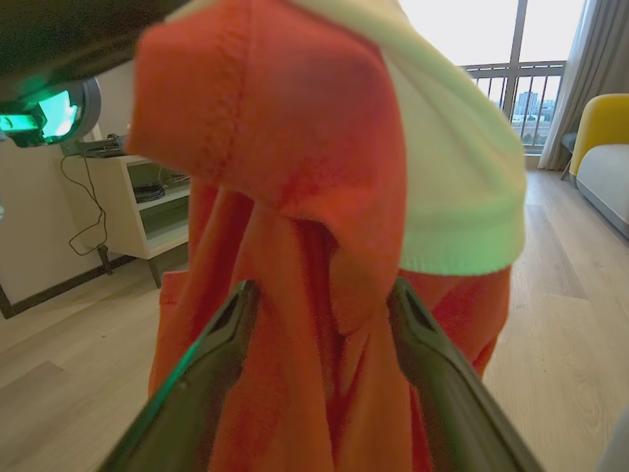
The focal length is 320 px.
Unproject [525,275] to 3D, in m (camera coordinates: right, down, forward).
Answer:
(0.837, 0.157, 1.262)

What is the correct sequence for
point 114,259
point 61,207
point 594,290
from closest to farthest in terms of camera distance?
point 594,290 < point 61,207 < point 114,259

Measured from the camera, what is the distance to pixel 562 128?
2.970 meters

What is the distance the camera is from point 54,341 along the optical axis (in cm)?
105.4

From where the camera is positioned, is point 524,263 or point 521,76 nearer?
point 524,263

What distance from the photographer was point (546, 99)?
3201mm

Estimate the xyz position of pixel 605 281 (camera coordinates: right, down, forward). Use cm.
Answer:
(109.5, 17.2, 117.6)

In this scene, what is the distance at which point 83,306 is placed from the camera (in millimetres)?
1242

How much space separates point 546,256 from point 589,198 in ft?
3.226

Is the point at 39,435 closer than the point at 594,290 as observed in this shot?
Yes

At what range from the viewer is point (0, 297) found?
116.3 centimetres

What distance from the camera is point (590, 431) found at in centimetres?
64.8

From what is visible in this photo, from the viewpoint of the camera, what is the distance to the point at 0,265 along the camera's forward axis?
114.6 centimetres

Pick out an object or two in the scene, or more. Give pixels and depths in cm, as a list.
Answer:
- white shelf (141,206): 119.5 cm

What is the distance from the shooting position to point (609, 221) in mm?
1702

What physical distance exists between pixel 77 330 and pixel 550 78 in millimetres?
4212

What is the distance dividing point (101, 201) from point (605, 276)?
75.95 inches

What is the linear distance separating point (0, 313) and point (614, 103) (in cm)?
357.8
